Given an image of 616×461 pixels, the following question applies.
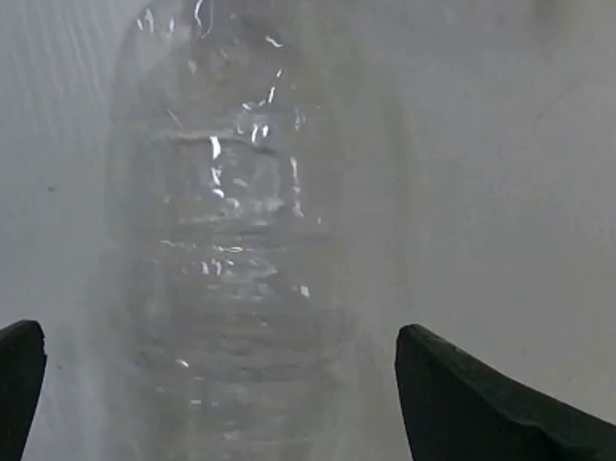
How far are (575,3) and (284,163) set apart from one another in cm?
9.9

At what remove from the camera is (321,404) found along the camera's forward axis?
19.6 centimetres

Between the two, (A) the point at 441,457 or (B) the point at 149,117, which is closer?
(A) the point at 441,457

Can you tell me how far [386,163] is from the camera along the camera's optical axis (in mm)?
192

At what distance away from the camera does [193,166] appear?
0.179 m

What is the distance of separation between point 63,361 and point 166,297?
0.125ft

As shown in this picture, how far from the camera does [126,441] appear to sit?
18.8 cm

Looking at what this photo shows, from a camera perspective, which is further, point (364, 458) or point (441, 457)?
point (364, 458)

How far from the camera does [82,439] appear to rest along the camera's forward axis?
7.31 inches

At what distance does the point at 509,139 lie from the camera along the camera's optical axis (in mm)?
197

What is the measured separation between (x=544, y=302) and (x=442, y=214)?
1.74 inches

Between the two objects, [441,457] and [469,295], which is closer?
[441,457]

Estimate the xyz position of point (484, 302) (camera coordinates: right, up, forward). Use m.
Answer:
(0.054, -0.023, 0.201)

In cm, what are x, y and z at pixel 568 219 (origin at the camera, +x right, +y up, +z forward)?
(8.0, 0.3, 20.3)

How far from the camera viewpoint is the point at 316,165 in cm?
18.7

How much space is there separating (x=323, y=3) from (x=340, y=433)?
5.14 inches

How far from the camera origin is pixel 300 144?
7.30 inches

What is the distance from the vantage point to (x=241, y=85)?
18.1cm

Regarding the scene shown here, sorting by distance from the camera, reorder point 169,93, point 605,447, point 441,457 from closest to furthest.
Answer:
point 605,447
point 441,457
point 169,93

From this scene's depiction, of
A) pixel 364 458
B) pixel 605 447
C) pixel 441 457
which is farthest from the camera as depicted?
pixel 364 458

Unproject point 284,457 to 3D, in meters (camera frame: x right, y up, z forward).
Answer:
(-0.007, -0.072, 0.195)

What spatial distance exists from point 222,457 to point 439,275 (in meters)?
0.088

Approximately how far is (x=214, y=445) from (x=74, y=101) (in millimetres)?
112
